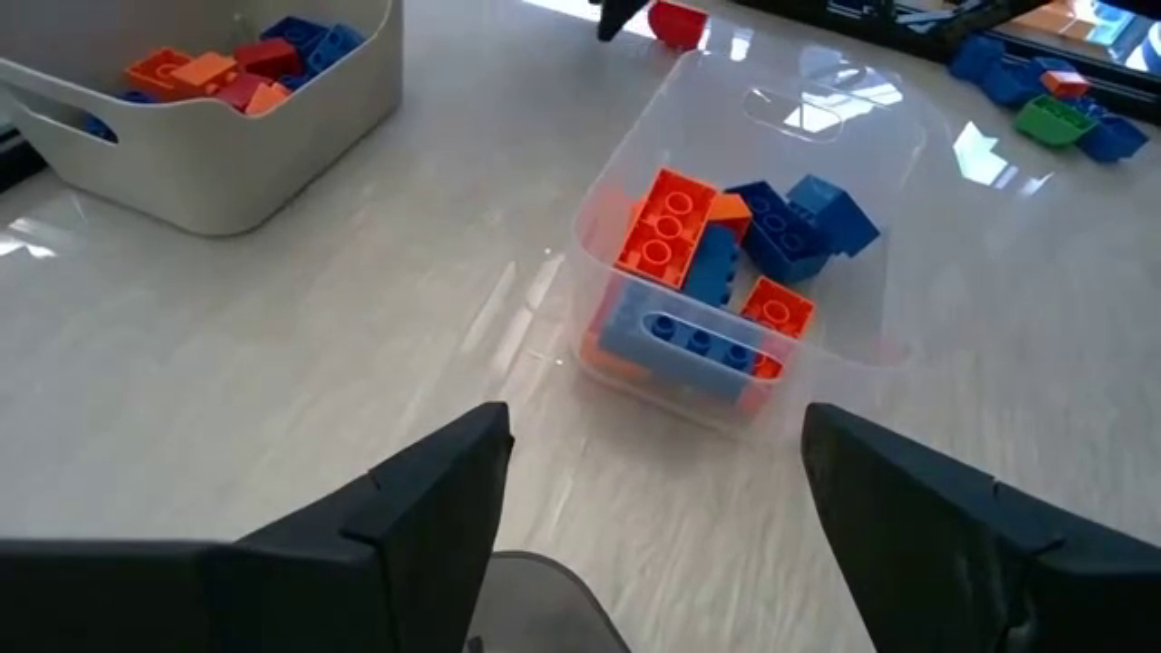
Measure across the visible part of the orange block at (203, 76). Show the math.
True span ≈ 3.3 cm
Opposite edges: (183, 88), (232, 60)
Span in the image = sqrt((232 - 183)^2 + (88 - 60)^2) = 56 px
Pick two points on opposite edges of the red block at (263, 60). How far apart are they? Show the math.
True span ≈ 3.4 cm
Opposite edges: (239, 65), (298, 54)
Span in the image = sqrt((298 - 239)^2 + (65 - 54)^2) = 60 px
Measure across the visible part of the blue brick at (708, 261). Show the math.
True span ≈ 2.4 cm
Opposite edges: (693, 256), (736, 272)
Span in the image = sqrt((736 - 693)^2 + (272 - 256)^2) = 46 px
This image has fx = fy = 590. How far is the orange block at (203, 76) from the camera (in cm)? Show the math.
Depth = focal length * true span / span in the image = 590 * 3.3 / 56 = 34.8 cm
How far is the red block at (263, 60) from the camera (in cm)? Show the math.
Depth = focal length * true span / span in the image = 590 * 3.4 / 60 = 33.4 cm
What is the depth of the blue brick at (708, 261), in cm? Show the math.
Depth = focal length * true span / span in the image = 590 * 2.4 / 46 = 30.8 cm
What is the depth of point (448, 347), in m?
0.28
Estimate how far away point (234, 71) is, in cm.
34.7
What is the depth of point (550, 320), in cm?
30.2
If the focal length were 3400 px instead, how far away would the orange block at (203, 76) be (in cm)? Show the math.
Depth = focal length * true span / span in the image = 3400 * 3.3 / 56 = 200.4 cm
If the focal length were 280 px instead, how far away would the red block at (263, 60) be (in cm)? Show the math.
Depth = focal length * true span / span in the image = 280 * 3.4 / 60 = 15.9 cm
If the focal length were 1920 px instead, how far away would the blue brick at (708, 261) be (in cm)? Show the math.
Depth = focal length * true span / span in the image = 1920 * 2.4 / 46 = 100.2 cm
